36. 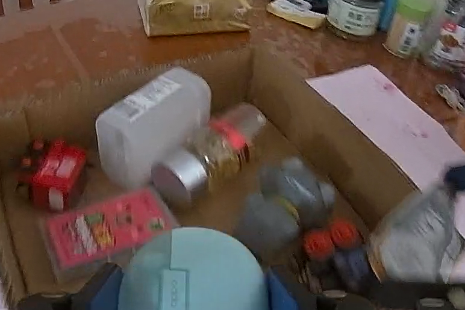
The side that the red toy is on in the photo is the left.
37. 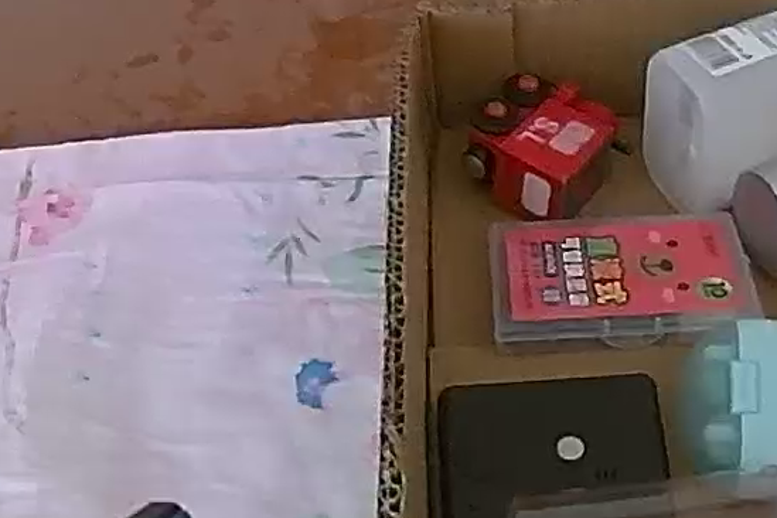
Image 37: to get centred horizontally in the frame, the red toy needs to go left.
